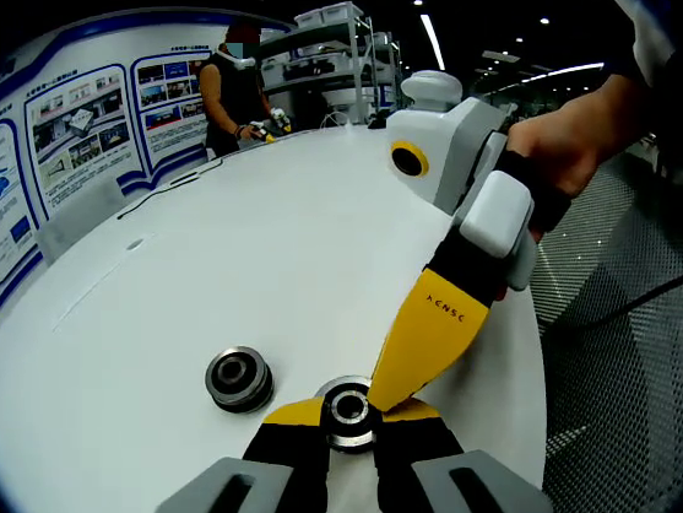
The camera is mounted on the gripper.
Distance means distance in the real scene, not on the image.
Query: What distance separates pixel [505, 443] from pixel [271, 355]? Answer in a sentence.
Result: I'd say 16 centimetres.
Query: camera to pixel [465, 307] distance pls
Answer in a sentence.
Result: It's about 9 centimetres away.
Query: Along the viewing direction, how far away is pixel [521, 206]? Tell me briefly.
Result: Roughly 8 centimetres from the viewpoint.
